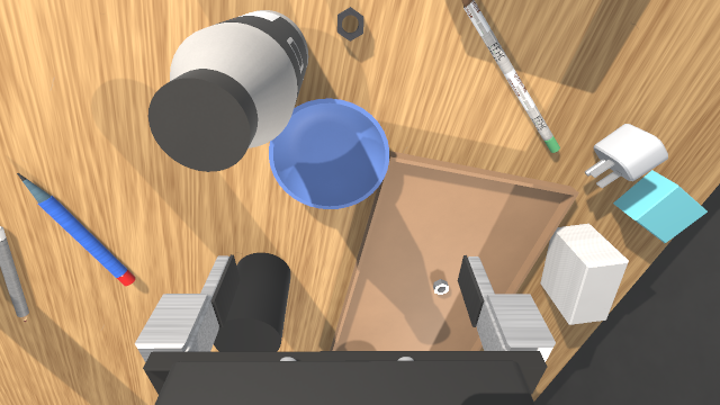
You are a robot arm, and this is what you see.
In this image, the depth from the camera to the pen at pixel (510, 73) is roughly 9.3 in.
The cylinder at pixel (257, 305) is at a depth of 10.3 in.
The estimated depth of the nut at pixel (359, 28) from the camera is 8.5 in.
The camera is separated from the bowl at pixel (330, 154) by 10.4 in.
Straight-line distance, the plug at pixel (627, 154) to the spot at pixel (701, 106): 3.3 in.
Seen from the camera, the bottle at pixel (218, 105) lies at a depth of 4.2 in.
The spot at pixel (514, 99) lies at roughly 10.0 in from the camera.
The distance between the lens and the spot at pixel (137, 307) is 13.3 in.
